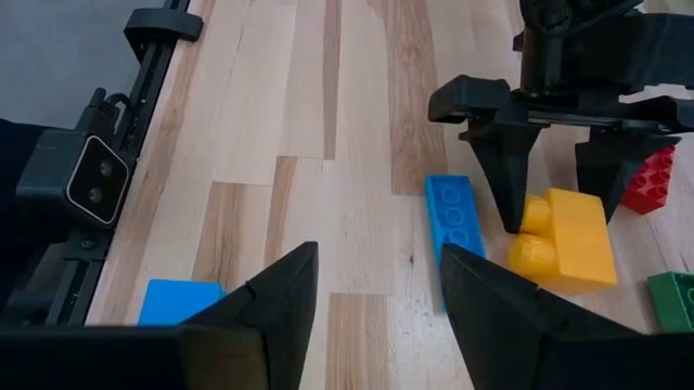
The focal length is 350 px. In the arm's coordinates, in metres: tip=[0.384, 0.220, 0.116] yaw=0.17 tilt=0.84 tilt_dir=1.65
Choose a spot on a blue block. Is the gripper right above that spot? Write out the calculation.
Blue block: pixel (453, 223)
Where the gripper would land: (344, 318)
Error right in the image ≈ 0.076 m
Error up in the image ≈ 0.063 m
Image right, in the arm's axes = (cos(yaw), sin(yaw)) = (cos(0.17), sin(0.17)) = (0.986, 0.169)
Image up, in the arm's axes = (-sin(yaw), cos(yaw)) = (-0.169, 0.986)
Move = error right · image right + error up · image up = 0.076 · (0.986, 0.169) + 0.063 · (-0.169, 0.986) = (0.064, 0.075) m
New position = tip + move = (0.384, 0.220) + (0.064, 0.075) = (0.448, 0.295) m
Length of the move = √(0.064² + 0.075²) = 0.099 m
Lined up (within 0.02 m)? 0.099 ≥ 0.02, so no
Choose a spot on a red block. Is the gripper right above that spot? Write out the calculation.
Red block: pixel (644, 198)
Where the gripper would land: (344, 318)
Error right in the image ≈ 0.232 m
Error up in the image ≈ 0.089 m
Image right, in the arm's axes = (cos(yaw), sin(yaw)) = (cos(0.17), sin(0.17)) = (0.986, 0.169)
Image up, in the arm's axes = (-sin(yaw), cos(yaw)) = (-0.169, 0.986)
Move = error right · image right + error up · image up = 0.232 · (0.986, 0.169) + 0.089 · (-0.169, 0.986) = (0.214, 0.127) m
New position = tip + move = (0.384, 0.220) + (0.214, 0.127) = (0.598, 0.347) m
Length of the move = √(0.214² + 0.127²) = 0.249 m
Lined up (within 0.02 m)? 0.249 ≥ 0.02, so no
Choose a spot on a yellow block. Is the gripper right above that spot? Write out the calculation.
Yellow block: pixel (560, 254)
Where the gripper would land: (344, 318)
Error right in the image ≈ 0.136 m
Error up in the image ≈ 0.036 m
Image right, in the arm's axes = (cos(yaw), sin(yaw)) = (cos(0.17), sin(0.17)) = (0.986, 0.169)
Image up, in the arm's axes = (-sin(yaw), cos(yaw)) = (-0.169, 0.986)
Move = error right · image right + error up · image up = 0.136 · (0.986, 0.169) + 0.036 · (-0.169, 0.986) = (0.128, 0.058) m
New position = tip + move = (0.384, 0.220) + (0.128, 0.058) = (0.512, 0.278) m
Length of the move = √(0.128² + 0.058²) = 0.141 m
Lined up (within 0.02 m)? 0.141 ≥ 0.02, so no
